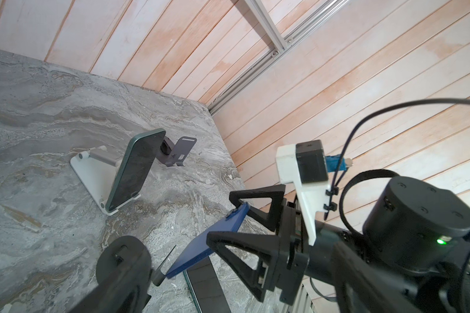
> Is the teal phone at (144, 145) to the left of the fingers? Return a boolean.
True
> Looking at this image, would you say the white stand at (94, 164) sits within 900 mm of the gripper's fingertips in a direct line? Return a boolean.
True
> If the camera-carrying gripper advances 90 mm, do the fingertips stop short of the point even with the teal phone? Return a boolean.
True
